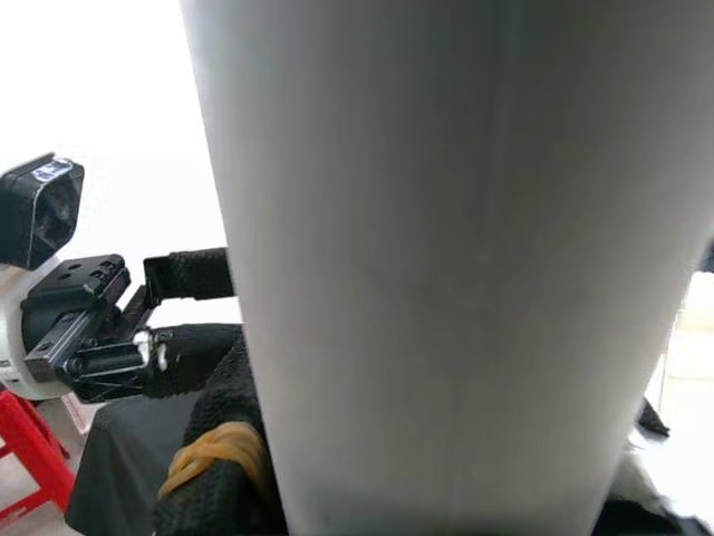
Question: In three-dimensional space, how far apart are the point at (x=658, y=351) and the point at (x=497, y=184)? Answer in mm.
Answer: 32 mm

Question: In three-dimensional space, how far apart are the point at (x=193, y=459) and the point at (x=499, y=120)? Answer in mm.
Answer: 56 mm

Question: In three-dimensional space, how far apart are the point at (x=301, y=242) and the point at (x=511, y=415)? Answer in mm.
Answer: 29 mm

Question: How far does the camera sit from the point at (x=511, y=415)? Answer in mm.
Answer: 49 mm

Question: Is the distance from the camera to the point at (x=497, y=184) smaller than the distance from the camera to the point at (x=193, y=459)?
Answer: yes

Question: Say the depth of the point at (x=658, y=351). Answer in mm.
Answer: 53 mm

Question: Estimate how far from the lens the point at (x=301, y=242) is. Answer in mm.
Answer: 45 mm

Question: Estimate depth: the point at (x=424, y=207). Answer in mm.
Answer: 39 mm

